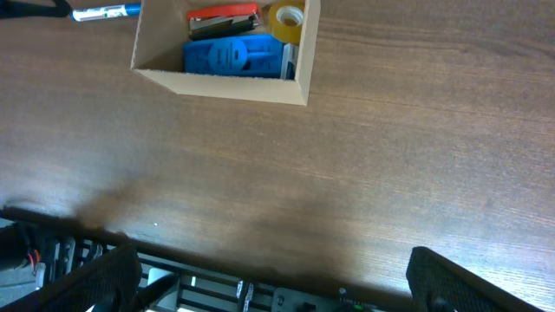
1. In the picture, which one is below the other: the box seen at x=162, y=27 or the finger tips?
the finger tips
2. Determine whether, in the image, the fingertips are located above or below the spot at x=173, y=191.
below
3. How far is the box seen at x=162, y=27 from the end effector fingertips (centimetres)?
36.1
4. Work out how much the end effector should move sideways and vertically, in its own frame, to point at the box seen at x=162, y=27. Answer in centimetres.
left by 14.7, up by 7.2
